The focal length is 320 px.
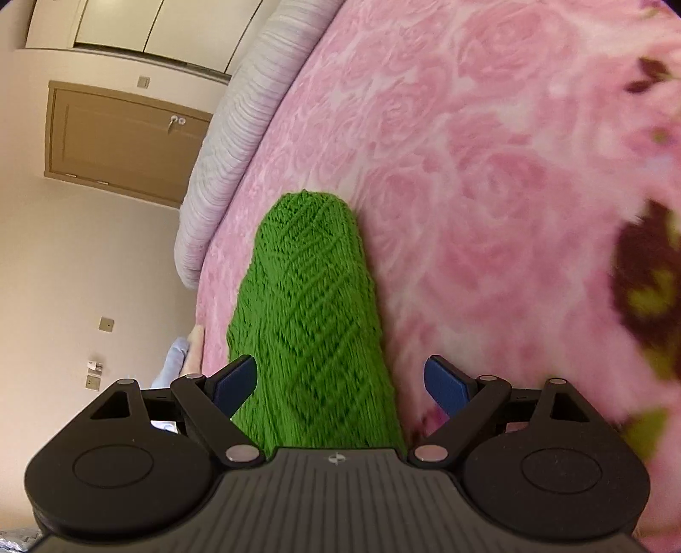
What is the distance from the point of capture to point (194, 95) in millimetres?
1659

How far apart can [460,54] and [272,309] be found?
9.26 inches

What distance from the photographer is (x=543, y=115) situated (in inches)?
4.60

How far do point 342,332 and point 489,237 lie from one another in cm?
9.0

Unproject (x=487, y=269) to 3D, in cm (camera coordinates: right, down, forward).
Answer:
(6.9, -1.0, 13.7)

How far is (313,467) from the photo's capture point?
5.4 cm

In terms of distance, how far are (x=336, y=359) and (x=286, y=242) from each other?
96mm

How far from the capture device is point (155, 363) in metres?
1.574

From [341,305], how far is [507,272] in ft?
0.300

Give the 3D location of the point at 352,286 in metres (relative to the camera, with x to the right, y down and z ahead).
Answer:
(0.008, -0.002, 0.188)

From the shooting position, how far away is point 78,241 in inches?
66.32

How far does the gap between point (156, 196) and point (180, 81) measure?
3.245 ft

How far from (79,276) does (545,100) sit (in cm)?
230.4

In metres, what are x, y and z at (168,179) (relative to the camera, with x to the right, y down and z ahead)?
(-1.322, -0.857, 2.118)

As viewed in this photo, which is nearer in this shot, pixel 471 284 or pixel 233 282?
pixel 471 284

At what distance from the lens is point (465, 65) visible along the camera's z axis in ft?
0.577

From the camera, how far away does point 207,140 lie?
0.998m

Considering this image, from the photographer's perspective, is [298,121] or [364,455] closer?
[364,455]

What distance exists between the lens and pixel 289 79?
2.176 feet

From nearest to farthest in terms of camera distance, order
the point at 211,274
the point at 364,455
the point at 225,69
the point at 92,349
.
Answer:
the point at 364,455
the point at 211,274
the point at 92,349
the point at 225,69

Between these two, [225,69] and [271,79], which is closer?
[271,79]

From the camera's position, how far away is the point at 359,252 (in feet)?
0.694

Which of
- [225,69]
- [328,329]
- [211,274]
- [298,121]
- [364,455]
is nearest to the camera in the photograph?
[364,455]
